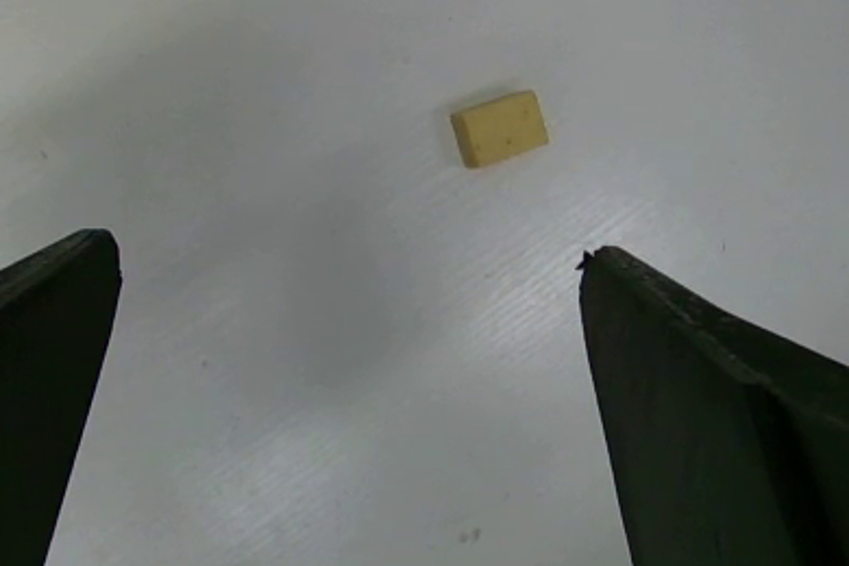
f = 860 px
Would you mind estimating how wide the tan cube located at x=497, y=131 is?
2.3 centimetres
Give the true size of the tan cube located at x=497, y=131 along its longest axis.
a. 3.4 centimetres b. 1.9 centimetres
a. 3.4 centimetres
Estimate depth: the tan cube located at x=497, y=131.
a. 32.3 centimetres b. 6.7 centimetres c. 71.1 centimetres d. 14.7 centimetres
a. 32.3 centimetres
